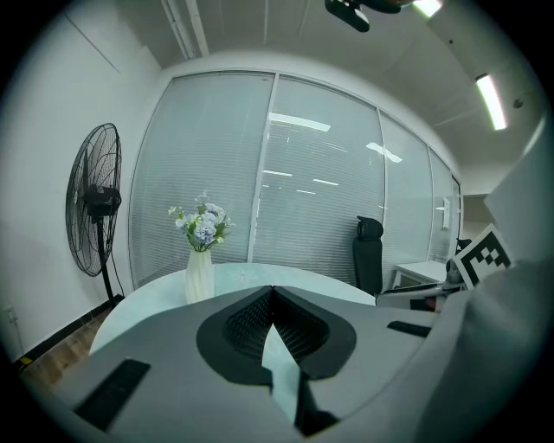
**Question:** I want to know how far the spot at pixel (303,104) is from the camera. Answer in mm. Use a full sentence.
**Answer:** Seen from the camera, the spot at pixel (303,104) lies at a depth of 865 millimeters.

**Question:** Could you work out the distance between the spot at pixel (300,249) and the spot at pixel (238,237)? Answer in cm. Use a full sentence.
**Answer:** distance from the spot at pixel (300,249) to the spot at pixel (238,237) is roughly 44.0 centimeters

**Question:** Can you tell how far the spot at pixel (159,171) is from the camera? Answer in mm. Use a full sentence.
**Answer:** From the viewpoint of this photo, the spot at pixel (159,171) is 772 millimeters away.

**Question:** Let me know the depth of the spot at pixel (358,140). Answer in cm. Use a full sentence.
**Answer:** Measured from the camera, the spot at pixel (358,140) is 92.9 centimeters away.

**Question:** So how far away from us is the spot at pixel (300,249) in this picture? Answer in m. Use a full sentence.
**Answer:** The distance from the camera to the spot at pixel (300,249) is 0.905 meters.

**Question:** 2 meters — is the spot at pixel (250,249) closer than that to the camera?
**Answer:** Yes

